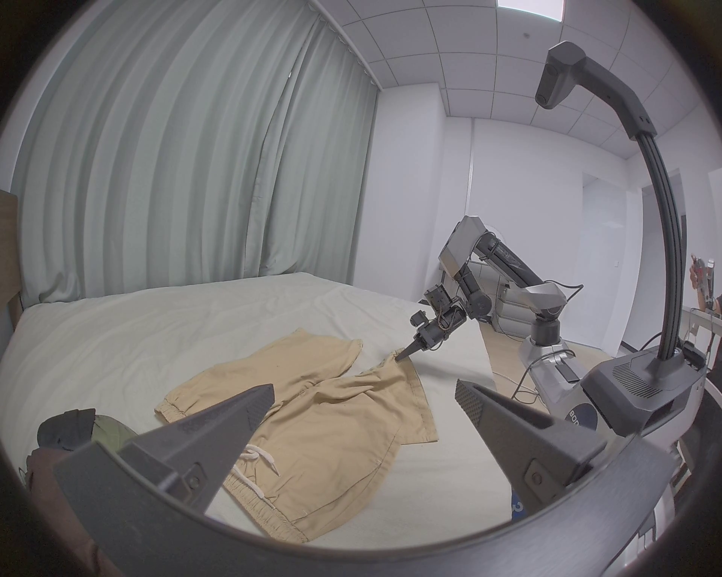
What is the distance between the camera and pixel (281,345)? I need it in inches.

19.7 inches

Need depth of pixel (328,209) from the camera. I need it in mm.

1817 millimeters

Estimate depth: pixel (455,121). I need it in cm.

203.9 centimeters

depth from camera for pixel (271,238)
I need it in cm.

135.7 centimeters

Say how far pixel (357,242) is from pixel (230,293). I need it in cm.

163.9 centimeters

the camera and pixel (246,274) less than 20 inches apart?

no

